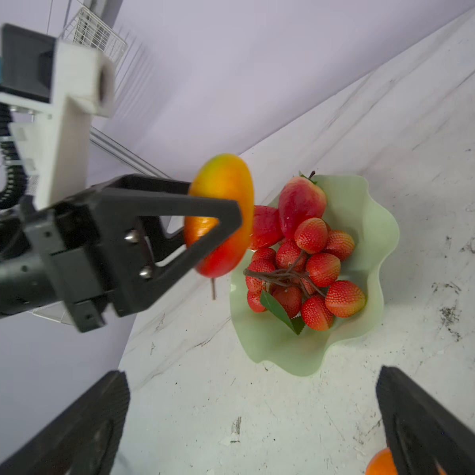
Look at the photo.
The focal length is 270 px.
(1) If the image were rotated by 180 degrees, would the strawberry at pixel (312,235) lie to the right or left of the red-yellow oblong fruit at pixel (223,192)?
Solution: left
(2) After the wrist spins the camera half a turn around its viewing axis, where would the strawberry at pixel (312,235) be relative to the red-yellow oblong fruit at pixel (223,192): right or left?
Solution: left
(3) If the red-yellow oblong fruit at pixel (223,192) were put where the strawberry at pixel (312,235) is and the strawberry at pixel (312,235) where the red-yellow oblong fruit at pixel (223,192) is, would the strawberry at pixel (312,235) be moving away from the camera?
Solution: no
